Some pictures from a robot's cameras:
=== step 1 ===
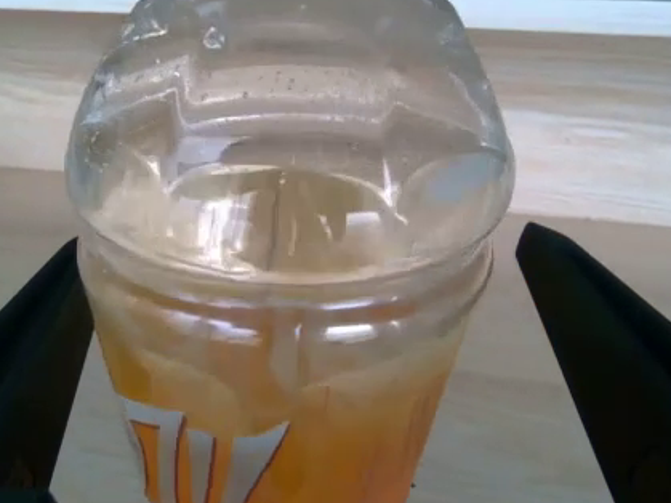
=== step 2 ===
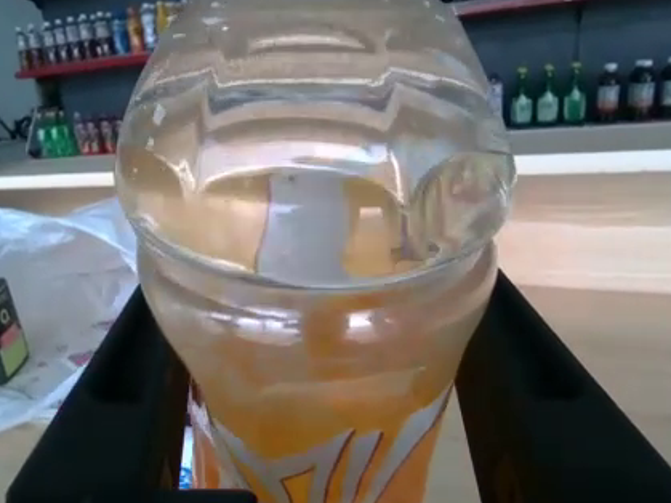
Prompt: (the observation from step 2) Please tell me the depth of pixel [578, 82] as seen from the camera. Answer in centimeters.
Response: It's roughly 186.6 cm from the lens.

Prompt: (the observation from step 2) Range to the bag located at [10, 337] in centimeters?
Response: It's about 54.4 cm away.

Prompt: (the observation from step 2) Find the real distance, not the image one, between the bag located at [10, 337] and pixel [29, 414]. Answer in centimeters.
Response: Estimated: 14.3 cm.

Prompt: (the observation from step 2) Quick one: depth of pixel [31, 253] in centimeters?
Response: It's about 63.5 cm away.

